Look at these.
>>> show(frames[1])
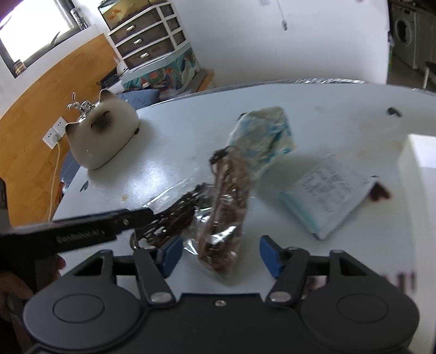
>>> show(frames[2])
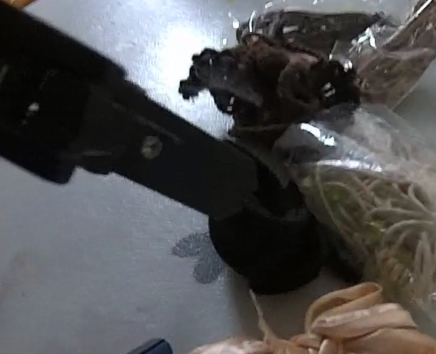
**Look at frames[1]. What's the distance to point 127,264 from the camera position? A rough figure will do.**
around 81 mm

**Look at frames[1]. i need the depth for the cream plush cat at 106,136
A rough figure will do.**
around 349 mm

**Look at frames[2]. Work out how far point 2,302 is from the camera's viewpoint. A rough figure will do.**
around 210 mm

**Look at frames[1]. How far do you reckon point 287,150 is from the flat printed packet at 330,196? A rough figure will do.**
around 65 mm

